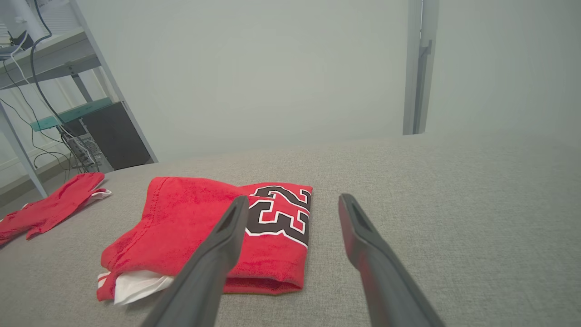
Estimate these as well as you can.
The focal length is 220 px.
the spot at pixel (329, 101) z-depth:
27.3 inches
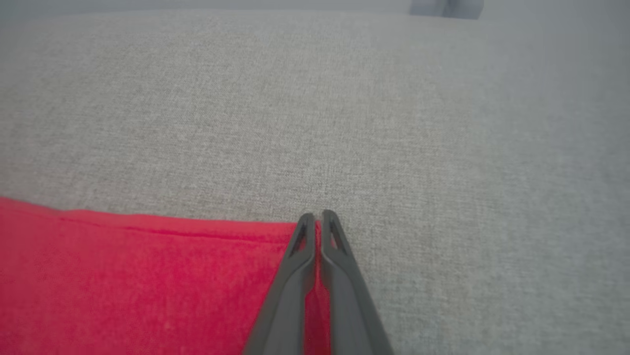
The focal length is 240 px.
the spot at pixel (46, 248) z-depth:
3.8 inches
